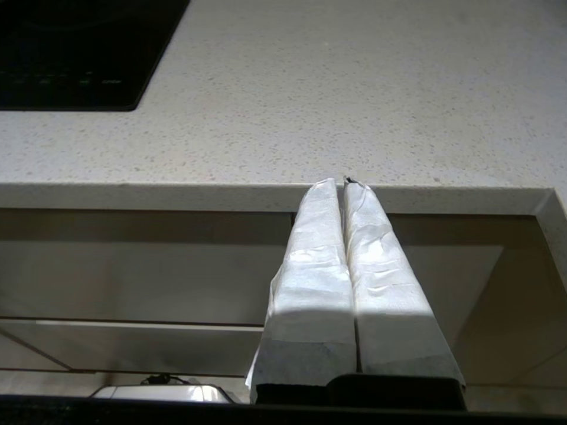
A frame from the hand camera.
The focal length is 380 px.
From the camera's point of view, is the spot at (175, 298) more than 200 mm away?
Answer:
Yep.
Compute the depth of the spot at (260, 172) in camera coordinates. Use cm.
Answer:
32 cm.
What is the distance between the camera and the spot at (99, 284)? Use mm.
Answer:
515 mm.
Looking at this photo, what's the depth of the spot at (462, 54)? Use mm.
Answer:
380 mm.
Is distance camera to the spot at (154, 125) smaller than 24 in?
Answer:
Yep.
